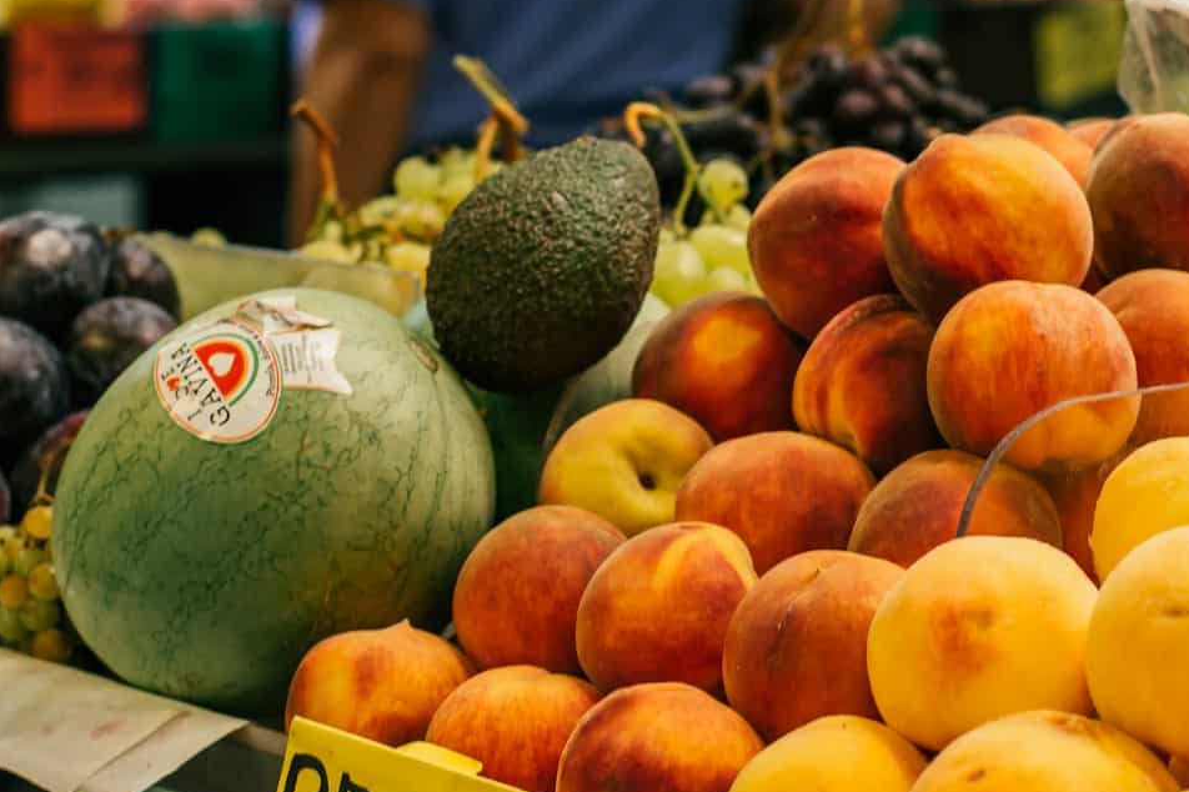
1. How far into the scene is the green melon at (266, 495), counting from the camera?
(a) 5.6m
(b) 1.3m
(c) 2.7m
b
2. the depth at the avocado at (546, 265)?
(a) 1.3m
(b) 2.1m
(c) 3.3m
a
